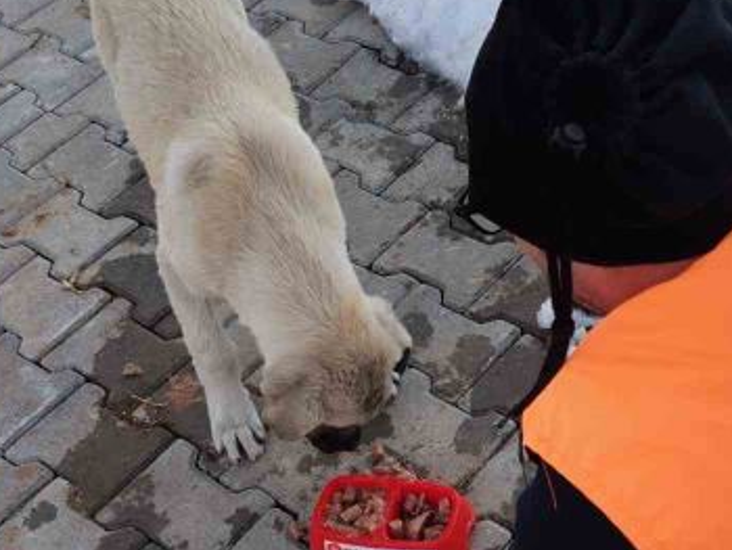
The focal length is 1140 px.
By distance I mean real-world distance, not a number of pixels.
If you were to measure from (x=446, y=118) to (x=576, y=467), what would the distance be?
3561mm

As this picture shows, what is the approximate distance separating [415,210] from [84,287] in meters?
1.33

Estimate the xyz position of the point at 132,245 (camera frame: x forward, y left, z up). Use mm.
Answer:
(4752, 936, 115)

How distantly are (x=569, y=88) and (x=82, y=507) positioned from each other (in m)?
2.84

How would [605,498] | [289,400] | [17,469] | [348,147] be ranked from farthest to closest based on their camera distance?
1. [348,147]
2. [17,469]
3. [289,400]
4. [605,498]

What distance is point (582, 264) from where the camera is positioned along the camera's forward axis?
1.73 metres

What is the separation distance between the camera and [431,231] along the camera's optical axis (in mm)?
4444

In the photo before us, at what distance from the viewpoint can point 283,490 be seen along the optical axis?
3.76m

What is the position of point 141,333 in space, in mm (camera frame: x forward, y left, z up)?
(4402, 839, -223)

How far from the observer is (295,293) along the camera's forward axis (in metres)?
3.34

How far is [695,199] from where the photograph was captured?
4.93ft

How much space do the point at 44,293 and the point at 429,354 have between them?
1.62 meters

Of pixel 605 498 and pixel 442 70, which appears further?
pixel 442 70

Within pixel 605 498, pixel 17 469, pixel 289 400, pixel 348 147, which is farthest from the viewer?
pixel 348 147

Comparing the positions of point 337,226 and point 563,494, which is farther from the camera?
point 337,226

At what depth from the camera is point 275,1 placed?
572 centimetres

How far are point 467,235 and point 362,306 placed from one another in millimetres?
1108

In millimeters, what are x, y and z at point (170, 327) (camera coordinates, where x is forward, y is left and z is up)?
(4404, 731, -200)

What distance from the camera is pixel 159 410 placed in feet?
13.5

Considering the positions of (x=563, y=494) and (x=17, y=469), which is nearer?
(x=563, y=494)

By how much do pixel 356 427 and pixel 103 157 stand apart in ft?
7.56

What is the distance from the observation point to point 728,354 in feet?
4.56

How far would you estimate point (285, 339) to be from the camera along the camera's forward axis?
131 inches
